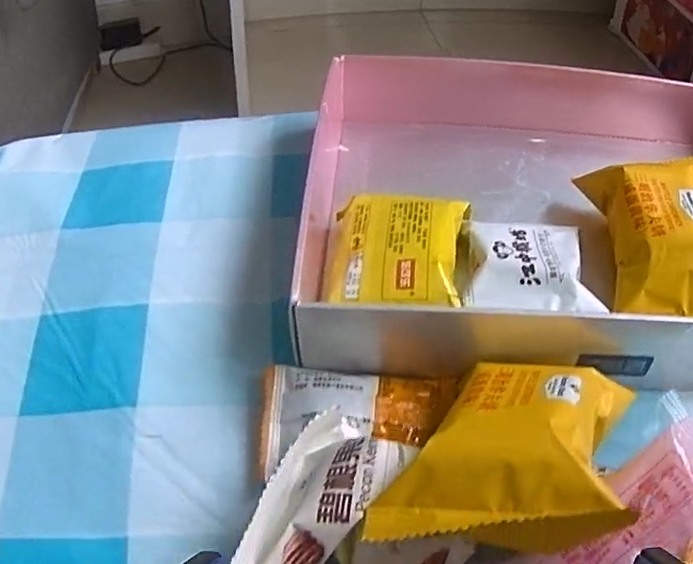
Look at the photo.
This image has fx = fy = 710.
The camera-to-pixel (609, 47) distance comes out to 122.4 cm.
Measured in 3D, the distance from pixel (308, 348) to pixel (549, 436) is 11.1 cm.
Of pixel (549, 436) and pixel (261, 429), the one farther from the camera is pixel (261, 429).
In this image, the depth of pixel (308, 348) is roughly 27.3 cm.
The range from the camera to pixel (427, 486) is 19.2 cm.
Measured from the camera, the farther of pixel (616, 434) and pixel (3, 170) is pixel (3, 170).
